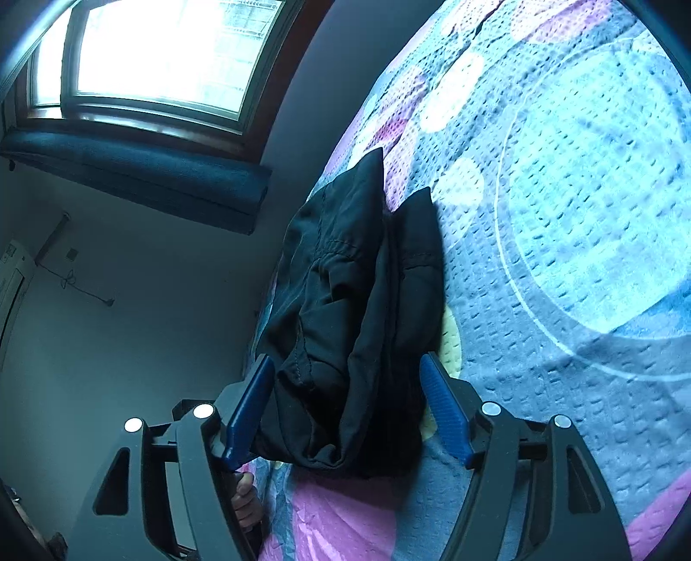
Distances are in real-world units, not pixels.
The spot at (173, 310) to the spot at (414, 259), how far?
58.5 inches
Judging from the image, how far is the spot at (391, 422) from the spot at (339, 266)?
3.9 inches
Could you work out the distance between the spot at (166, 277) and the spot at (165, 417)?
30.8 inches
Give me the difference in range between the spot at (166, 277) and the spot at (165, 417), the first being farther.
10.4 inches
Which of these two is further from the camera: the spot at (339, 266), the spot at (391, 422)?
The spot at (339, 266)
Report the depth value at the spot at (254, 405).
3.5 inches
